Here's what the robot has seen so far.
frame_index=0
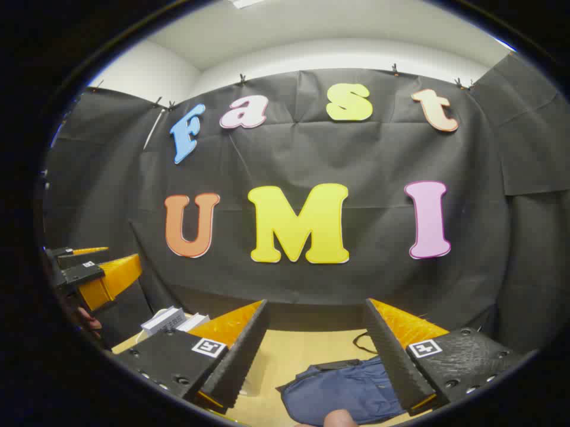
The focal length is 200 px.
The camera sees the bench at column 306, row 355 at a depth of 48.3 cm.
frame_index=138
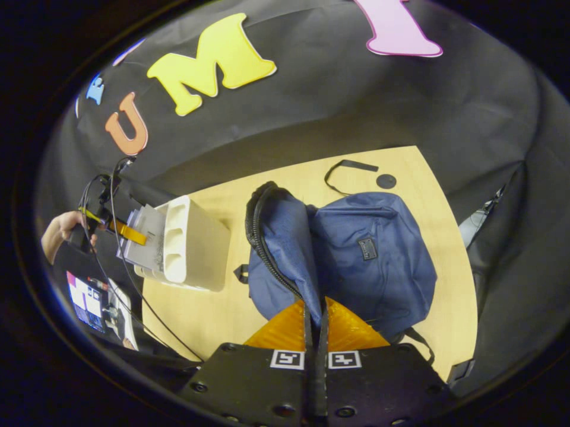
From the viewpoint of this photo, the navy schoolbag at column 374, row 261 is 32.1 cm away.
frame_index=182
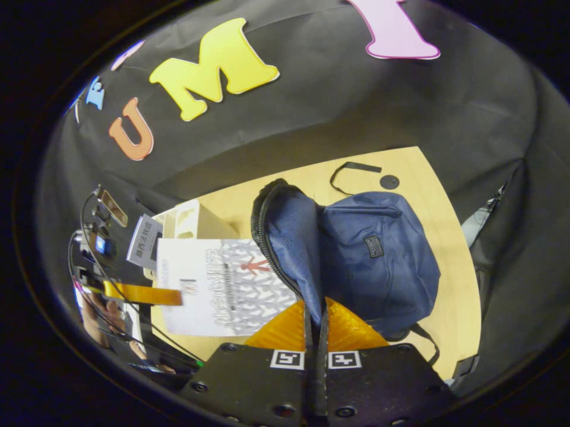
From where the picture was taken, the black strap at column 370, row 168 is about 51.7 cm away.
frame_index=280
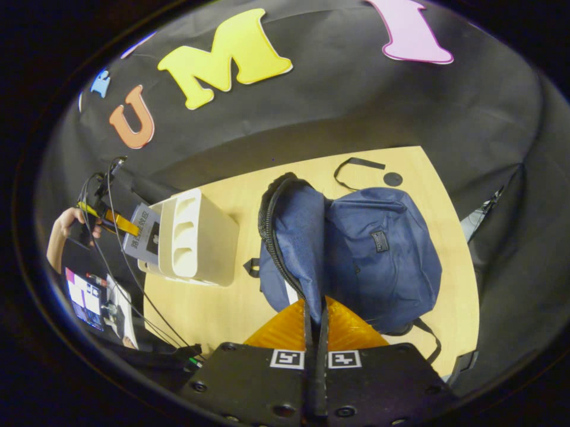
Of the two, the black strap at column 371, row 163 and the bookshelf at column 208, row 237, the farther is the black strap.
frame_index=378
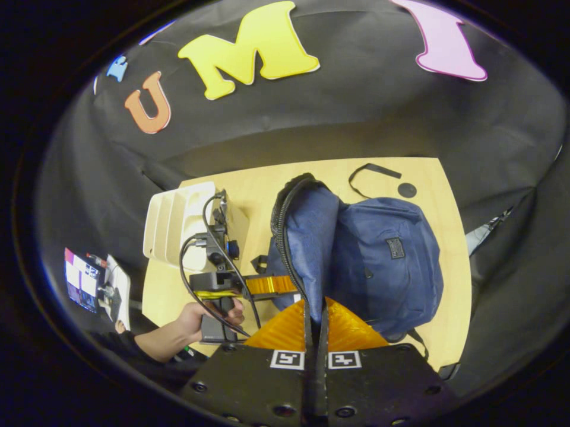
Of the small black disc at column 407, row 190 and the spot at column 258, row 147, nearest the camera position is the small black disc at column 407, row 190.
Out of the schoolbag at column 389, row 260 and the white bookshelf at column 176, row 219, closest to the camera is the schoolbag.
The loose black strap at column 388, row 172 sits 50.6 cm from the camera.
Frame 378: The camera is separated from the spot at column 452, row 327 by 22.4 cm.
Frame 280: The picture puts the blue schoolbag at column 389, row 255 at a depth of 33.1 cm.
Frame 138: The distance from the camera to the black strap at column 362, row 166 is 51.3 cm.
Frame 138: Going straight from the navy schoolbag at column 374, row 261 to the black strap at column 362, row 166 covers 33.0 cm.
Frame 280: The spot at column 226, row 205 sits 67.0 cm from the camera.
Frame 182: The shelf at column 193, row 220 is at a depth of 46.4 cm.
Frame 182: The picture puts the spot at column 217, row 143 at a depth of 57.5 cm.
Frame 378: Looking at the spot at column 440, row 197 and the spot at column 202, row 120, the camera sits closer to the spot at column 440, row 197.
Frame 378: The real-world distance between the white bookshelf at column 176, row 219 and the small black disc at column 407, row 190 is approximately 69.0 cm.
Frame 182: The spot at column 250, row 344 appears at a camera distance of 7.9 cm.
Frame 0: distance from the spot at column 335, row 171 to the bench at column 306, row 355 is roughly 77.3 cm
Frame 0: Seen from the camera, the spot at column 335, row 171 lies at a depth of 68.9 cm.
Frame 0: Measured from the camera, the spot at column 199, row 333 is 8.1 cm away.
